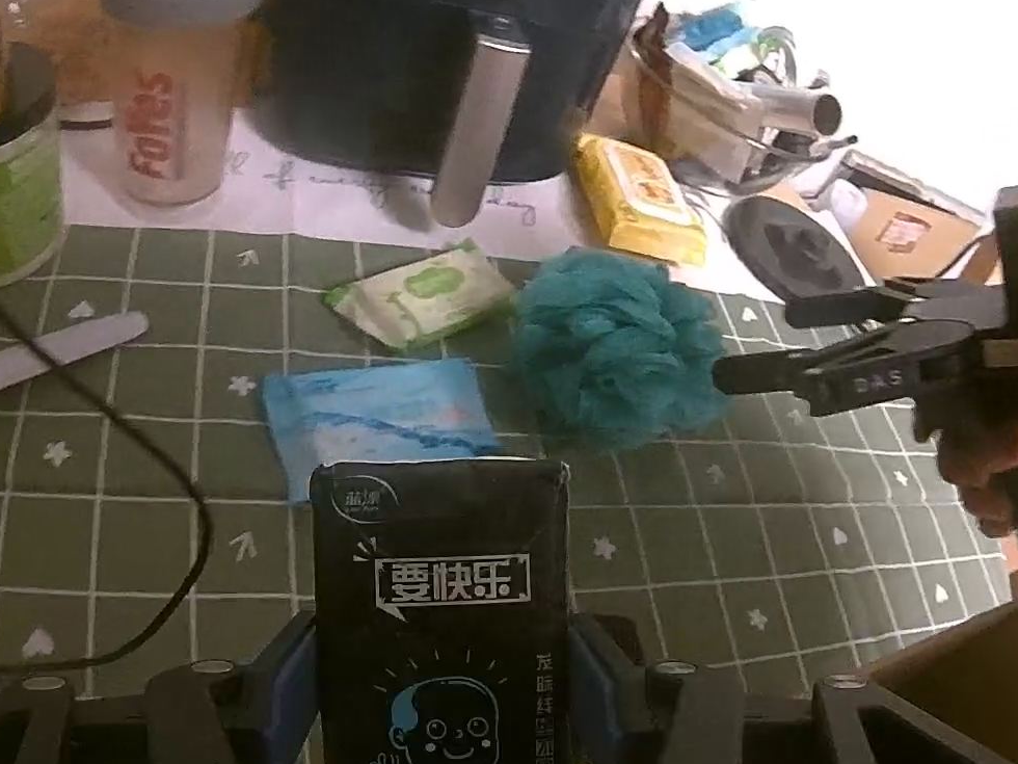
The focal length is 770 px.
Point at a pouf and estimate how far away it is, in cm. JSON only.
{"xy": [614, 353], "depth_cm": 38.3}
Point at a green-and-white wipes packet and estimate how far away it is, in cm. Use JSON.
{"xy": [422, 293], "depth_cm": 45.5}
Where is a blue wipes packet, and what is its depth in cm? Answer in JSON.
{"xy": [375, 421], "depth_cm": 40.2}
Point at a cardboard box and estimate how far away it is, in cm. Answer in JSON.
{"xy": [983, 707], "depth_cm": 27.6}
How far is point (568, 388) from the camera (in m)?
0.409
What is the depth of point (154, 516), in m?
0.355
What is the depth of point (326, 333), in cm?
44.7
